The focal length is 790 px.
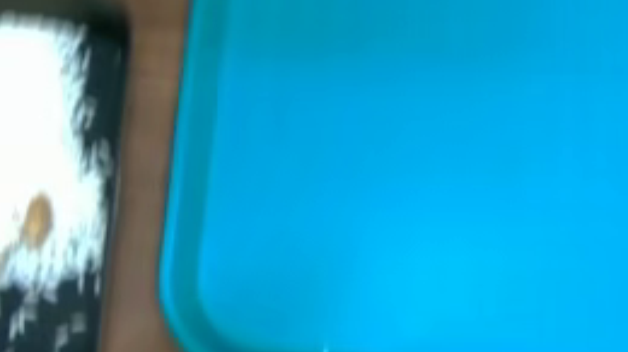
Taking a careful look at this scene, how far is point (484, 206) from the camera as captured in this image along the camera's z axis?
37.0 centimetres

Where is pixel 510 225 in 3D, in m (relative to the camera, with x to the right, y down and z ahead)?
(0.093, 0.023, 0.368)

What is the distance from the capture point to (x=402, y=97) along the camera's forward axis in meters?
0.38

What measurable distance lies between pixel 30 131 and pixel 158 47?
0.233ft

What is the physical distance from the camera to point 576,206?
370mm

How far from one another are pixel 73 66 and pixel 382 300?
18.3 centimetres

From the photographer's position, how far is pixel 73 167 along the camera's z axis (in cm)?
37.0

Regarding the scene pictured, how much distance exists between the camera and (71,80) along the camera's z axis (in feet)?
1.25

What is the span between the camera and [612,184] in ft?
1.22

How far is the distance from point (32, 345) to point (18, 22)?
0.15 meters

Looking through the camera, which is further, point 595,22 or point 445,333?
point 595,22

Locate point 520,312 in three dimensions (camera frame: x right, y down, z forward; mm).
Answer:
(95, 62, 360)

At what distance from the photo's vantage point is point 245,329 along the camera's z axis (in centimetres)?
35.7

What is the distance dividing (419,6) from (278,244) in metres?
0.14

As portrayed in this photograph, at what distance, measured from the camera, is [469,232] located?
36.7cm

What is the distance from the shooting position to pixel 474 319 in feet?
1.18

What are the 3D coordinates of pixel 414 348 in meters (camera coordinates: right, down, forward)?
(0.046, 0.077, 0.356)

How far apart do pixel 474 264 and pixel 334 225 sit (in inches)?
2.65

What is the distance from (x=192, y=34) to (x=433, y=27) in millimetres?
119
